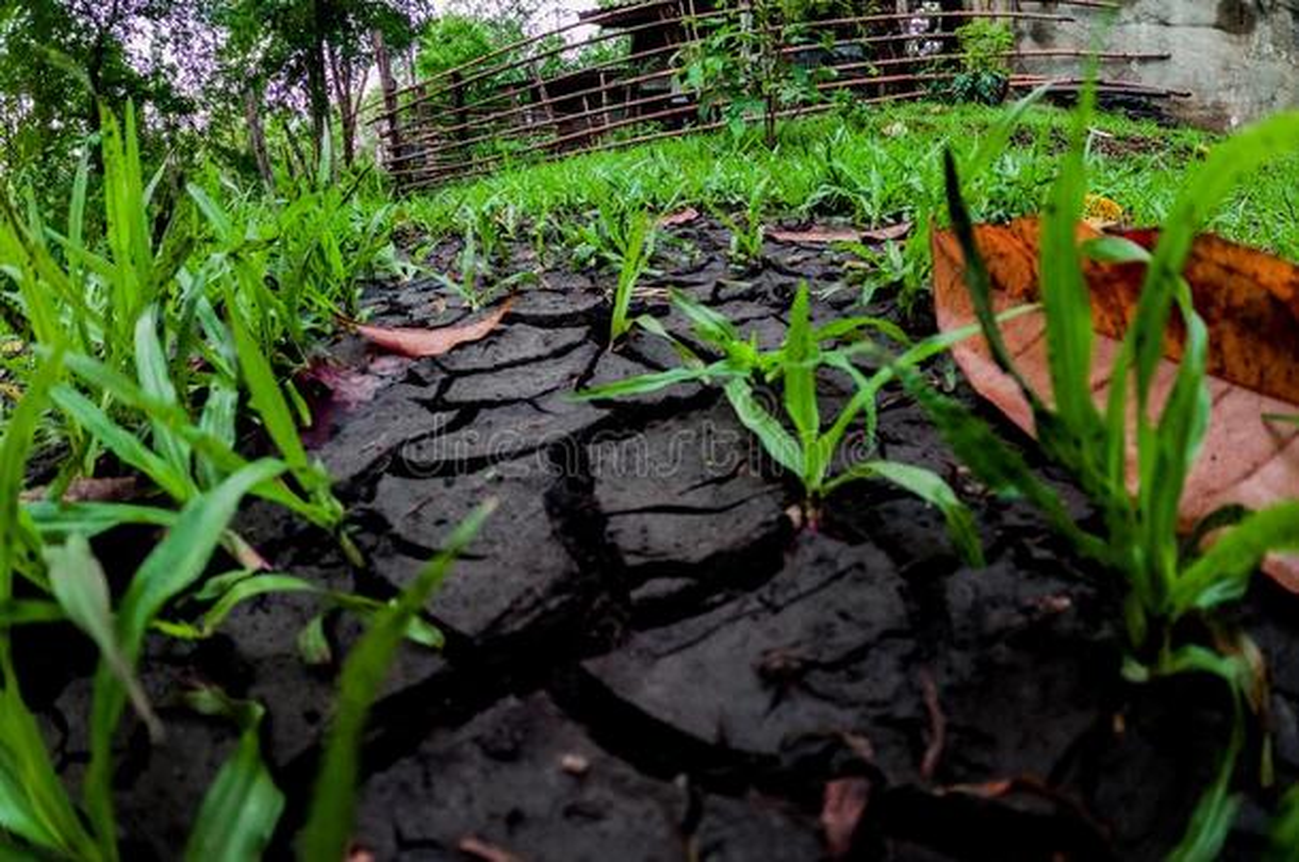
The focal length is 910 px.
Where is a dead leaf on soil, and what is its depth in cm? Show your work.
Location: (429, 337)
Edges: (363, 337), (499, 322)
Apparent span = √((499 − 363)² + (337 − 322)²) = 137 px
Real span ≈ 8.0 cm
Depth = focal length × real span / apparent span = 910 × 8.0 / 137 = 53.1 cm
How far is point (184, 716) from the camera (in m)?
0.295
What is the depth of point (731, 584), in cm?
32.9
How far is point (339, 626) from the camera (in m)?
0.320
